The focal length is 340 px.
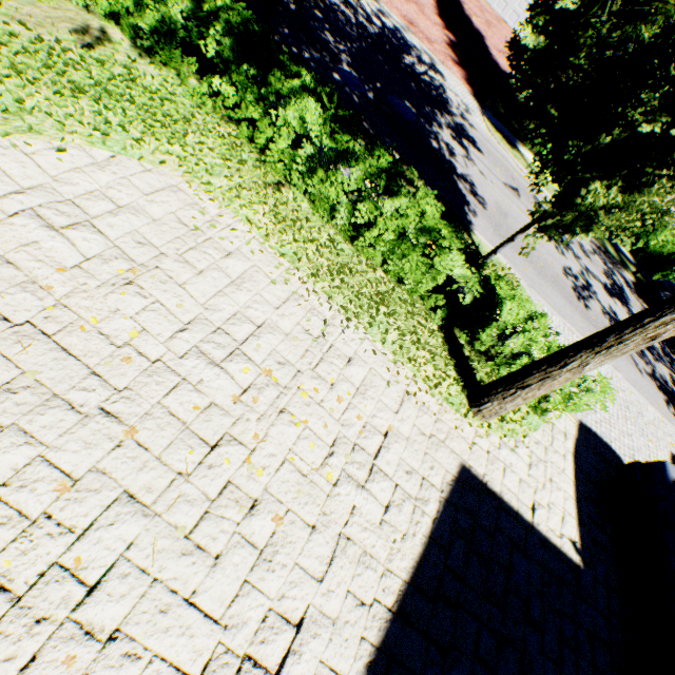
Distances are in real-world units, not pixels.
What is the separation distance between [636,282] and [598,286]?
5179 mm

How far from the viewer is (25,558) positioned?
2791 millimetres

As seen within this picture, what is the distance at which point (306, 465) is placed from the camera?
4.32 m

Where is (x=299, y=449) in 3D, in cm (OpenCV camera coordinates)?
(-50, 145, 436)

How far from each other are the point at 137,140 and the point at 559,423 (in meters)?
9.90

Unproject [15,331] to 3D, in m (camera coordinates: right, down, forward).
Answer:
(-3.29, -0.06, 3.45)

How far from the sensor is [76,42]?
5.65 m

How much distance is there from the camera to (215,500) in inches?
144

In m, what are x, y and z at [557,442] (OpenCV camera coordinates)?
(4.75, 2.27, 7.30)

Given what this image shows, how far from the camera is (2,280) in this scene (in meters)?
3.60

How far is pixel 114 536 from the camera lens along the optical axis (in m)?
3.12

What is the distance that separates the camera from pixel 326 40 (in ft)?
36.8

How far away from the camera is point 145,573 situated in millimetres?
3107

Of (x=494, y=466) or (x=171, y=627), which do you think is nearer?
(x=171, y=627)

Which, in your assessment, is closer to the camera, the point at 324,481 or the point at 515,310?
the point at 324,481

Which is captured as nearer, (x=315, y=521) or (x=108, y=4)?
(x=315, y=521)

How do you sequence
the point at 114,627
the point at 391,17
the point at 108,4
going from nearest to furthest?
1. the point at 114,627
2. the point at 108,4
3. the point at 391,17

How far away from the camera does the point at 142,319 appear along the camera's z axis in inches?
163

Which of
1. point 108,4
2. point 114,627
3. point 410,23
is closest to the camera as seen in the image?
point 114,627

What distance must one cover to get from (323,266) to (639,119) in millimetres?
5665

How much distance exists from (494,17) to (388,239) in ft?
117

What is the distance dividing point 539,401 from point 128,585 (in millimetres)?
7765

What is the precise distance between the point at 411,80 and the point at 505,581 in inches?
654
